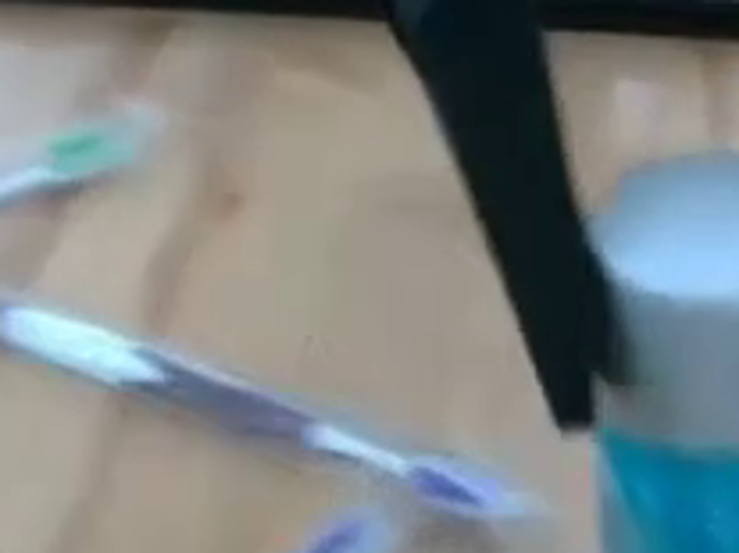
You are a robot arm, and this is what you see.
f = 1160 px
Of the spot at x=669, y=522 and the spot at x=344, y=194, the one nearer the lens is the spot at x=669, y=522.
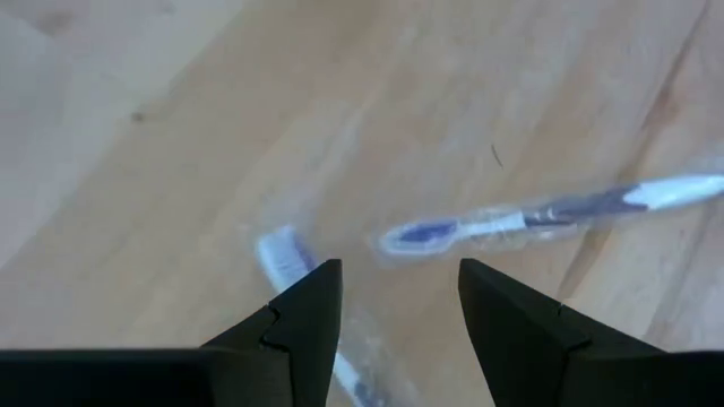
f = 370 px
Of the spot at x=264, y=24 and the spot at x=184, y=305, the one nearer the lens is the spot at x=184, y=305.
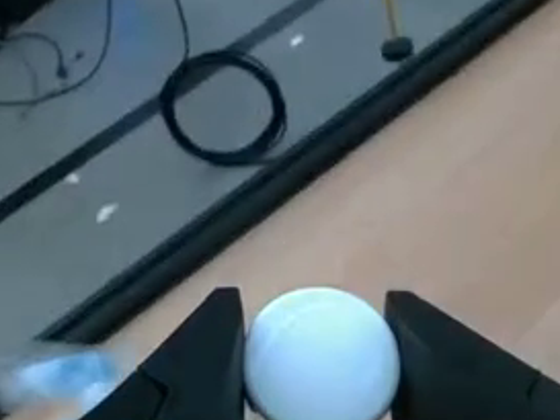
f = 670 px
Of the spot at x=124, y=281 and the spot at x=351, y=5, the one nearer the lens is the spot at x=124, y=281.
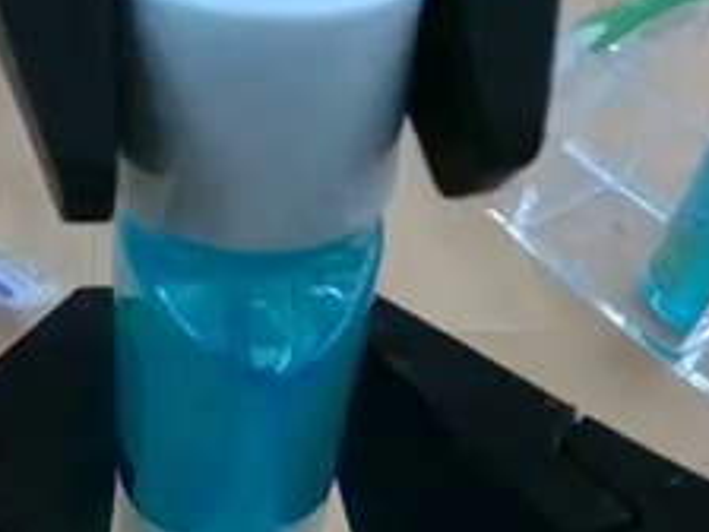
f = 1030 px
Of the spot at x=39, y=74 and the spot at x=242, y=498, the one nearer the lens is the spot at x=39, y=74.
